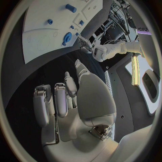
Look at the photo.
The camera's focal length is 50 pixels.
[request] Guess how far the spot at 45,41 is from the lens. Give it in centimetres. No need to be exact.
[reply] Looking through the camera, the spot at 45,41 is about 13cm away.
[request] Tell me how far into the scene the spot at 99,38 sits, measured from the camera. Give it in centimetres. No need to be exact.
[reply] The spot at 99,38 is at a depth of 124cm.
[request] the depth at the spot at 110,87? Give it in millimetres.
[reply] The distance from the camera to the spot at 110,87 is 1619mm.
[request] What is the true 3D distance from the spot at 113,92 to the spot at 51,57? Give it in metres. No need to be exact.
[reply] A straight line from the spot at 113,92 to the spot at 51,57 would be 1.90m long.
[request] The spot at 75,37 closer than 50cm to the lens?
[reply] Yes.
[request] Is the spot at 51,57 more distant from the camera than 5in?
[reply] Yes.
